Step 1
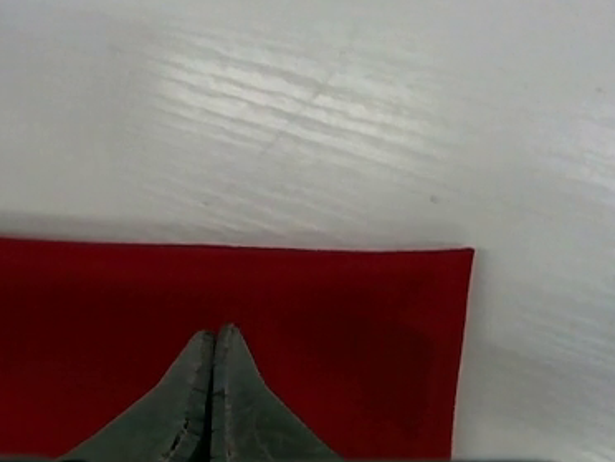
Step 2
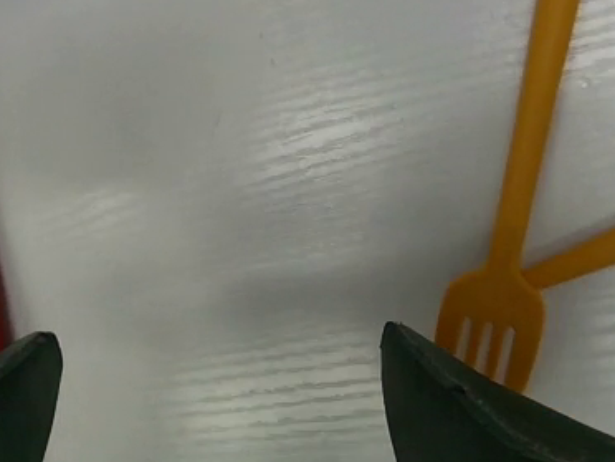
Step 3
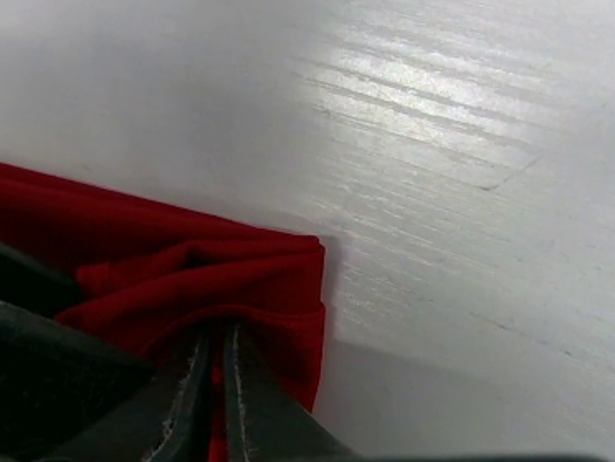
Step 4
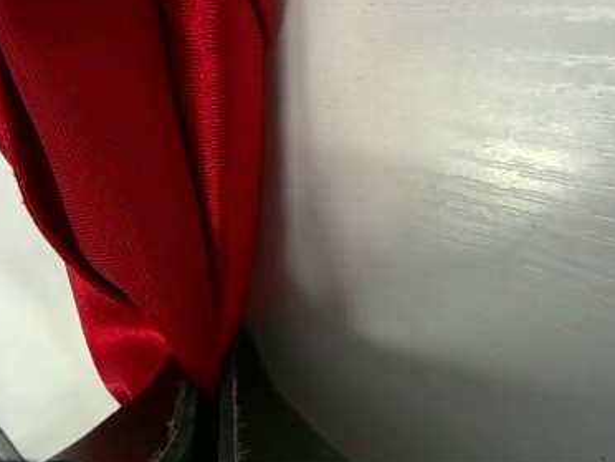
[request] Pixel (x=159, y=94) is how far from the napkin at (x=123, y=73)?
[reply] 0.3 inches
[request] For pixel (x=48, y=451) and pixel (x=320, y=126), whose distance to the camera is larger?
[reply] Pixel (x=48, y=451)
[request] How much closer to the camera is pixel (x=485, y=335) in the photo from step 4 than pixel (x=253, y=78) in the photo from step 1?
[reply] 3.7 inches
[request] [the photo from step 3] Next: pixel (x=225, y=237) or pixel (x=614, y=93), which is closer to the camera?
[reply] Pixel (x=614, y=93)
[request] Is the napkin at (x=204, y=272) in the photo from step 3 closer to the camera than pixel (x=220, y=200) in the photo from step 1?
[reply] Yes
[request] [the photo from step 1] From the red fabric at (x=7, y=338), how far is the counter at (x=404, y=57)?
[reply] 6.4 inches
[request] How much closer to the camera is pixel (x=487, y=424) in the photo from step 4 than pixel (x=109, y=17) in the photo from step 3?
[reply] 2.1 inches
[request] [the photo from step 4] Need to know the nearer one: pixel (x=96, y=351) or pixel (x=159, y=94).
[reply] Pixel (x=159, y=94)
